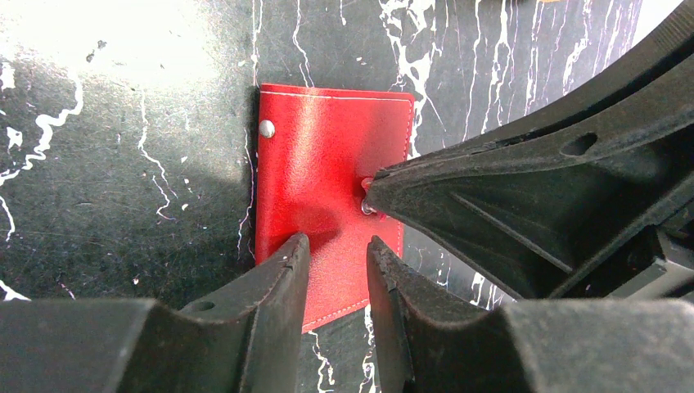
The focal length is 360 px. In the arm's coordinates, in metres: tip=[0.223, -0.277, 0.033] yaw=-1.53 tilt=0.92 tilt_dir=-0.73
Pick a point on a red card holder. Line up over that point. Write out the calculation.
Red card holder: pixel (340, 138)
Where the gripper would land: (320, 235)
Error right in the image ≈ 0.010 m
Error up in the image ≈ 0.042 m
Image right, in the arm's axes = (cos(yaw), sin(yaw)) = (cos(-1.53), sin(-1.53)) = (0.041, -0.999)
Image up, in the arm's axes = (-sin(yaw), cos(yaw)) = (0.999, 0.041)
Move = error right × image right + error up × image up = 0.010 × (0.041, -0.999) + 0.042 × (0.999, 0.041) = (0.042, -0.008) m
Goal = tip + move = (0.223, -0.277) + (0.042, -0.008) = (0.265, -0.285) m
Length of the move = √(0.042² + (-0.008)²) = 0.043 m
Already lined up (within 0.02 m)? 0.043 ≥ 0.02, so no
